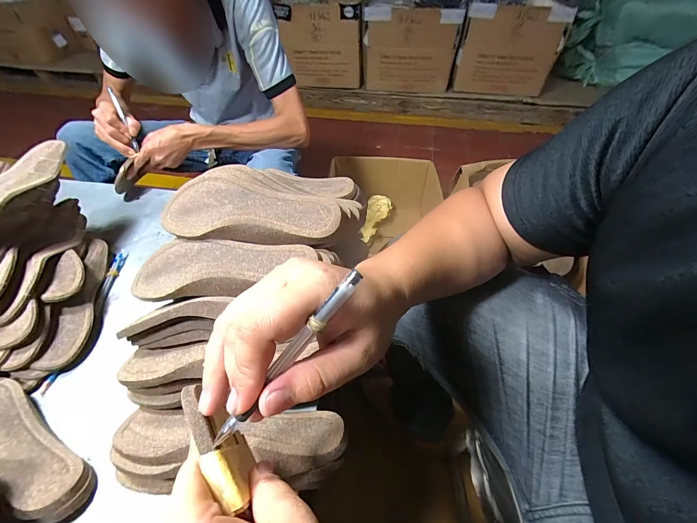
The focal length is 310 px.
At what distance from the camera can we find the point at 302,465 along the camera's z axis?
0.285m

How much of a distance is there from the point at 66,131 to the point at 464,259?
3.173 ft

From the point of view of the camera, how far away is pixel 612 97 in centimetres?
23.0

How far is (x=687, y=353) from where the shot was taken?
189 millimetres

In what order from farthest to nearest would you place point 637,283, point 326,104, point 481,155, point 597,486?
point 326,104 > point 481,155 > point 597,486 > point 637,283

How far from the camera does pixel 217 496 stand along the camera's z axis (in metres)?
0.180

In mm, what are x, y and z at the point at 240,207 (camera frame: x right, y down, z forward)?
(-130, -65, 371)

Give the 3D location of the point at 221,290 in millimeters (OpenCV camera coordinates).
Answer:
(-145, 33, 353)

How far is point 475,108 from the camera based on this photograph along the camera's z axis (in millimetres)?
2016

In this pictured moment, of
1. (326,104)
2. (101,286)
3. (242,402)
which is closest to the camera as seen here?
(242,402)

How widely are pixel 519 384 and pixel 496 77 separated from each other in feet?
6.946

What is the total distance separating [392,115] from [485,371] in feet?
6.782

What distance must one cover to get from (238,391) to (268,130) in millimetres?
671

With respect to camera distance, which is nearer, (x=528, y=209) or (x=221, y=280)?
(x=528, y=209)

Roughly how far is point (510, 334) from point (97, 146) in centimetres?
100.3

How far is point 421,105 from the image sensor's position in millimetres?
2081

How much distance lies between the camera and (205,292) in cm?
35.1

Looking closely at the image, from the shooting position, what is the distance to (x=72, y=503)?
0.298 m

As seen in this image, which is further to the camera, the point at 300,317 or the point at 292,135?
the point at 292,135

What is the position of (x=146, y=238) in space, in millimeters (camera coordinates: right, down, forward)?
(-374, -42, 572)

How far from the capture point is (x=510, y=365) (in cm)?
38.5

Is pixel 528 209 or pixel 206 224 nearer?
pixel 528 209

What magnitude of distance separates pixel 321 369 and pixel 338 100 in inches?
89.29
